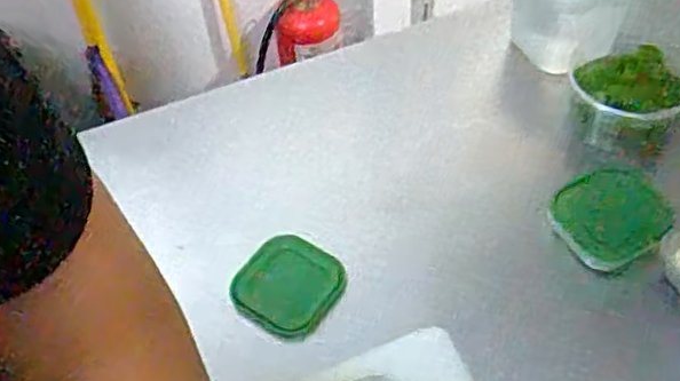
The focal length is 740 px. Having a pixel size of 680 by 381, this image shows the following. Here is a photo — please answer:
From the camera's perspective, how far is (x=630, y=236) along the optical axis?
0.630 meters

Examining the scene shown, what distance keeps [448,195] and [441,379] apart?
300 mm

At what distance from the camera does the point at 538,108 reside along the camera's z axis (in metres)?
0.818

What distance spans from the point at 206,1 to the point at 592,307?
1.077 meters

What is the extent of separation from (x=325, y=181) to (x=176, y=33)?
74.3cm

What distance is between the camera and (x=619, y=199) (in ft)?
2.117

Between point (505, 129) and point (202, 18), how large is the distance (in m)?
0.840

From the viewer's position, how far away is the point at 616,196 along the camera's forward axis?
647mm

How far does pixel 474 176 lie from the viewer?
0.845 metres

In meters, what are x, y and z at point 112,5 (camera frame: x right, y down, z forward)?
(-0.460, -0.375, 1.516)

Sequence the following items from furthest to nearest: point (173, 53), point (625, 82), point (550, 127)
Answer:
1. point (173, 53)
2. point (550, 127)
3. point (625, 82)

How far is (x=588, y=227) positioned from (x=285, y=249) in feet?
0.878

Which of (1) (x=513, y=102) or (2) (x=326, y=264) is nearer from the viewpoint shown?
(2) (x=326, y=264)

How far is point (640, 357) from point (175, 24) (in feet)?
3.863

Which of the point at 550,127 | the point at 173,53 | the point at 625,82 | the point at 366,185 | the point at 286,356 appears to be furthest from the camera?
the point at 173,53

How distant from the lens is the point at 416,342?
0.619 meters

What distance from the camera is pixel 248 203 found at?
93.2 cm

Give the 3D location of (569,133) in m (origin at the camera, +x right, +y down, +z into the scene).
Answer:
(0.243, -0.060, 0.789)

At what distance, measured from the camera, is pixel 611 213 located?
64.3cm

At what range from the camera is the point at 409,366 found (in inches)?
23.74

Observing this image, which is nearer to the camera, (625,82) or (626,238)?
(626,238)

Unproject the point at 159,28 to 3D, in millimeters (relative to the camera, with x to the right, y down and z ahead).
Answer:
(-369, -332, 1531)

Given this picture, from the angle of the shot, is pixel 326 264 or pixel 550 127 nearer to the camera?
pixel 326 264
